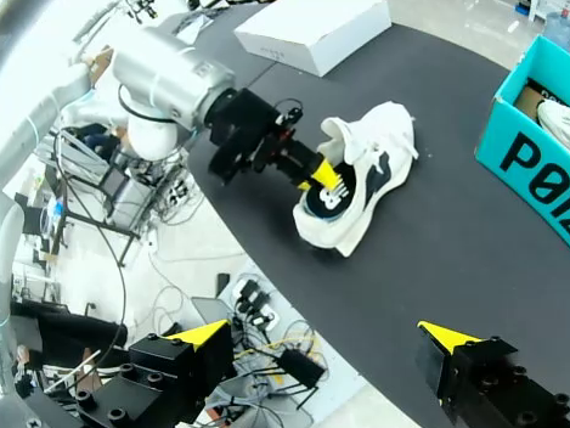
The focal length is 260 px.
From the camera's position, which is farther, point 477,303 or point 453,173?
point 453,173

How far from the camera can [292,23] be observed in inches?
21.45

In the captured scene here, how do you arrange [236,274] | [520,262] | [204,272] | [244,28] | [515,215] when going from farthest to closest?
[204,272]
[236,274]
[244,28]
[515,215]
[520,262]

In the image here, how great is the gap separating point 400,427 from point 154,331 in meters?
1.698

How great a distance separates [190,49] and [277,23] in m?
0.444

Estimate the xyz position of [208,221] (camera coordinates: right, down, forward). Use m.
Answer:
(-0.496, 0.044, 1.614)

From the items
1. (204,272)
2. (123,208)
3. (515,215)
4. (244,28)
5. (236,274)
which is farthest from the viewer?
(123,208)

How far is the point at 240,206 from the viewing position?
0.532 metres

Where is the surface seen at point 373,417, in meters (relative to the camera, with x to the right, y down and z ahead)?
(0.368, 0.927, 0.848)

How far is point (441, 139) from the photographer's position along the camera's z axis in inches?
15.31

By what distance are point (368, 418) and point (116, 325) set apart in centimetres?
197.0

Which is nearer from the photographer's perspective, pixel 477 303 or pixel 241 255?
pixel 477 303

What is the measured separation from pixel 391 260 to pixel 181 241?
1.587 metres

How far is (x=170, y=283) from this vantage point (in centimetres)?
162.7

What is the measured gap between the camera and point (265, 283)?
116.8 centimetres

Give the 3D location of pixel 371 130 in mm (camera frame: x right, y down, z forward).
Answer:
(127, -130, 363)

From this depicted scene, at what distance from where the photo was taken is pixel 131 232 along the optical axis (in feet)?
6.130

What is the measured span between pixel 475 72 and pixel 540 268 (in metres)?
0.440

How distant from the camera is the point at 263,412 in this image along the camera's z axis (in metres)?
0.764

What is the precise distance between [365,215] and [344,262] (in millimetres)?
85

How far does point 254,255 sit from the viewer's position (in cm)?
48.0

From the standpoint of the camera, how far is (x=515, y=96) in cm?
31.0

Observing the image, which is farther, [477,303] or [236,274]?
[236,274]
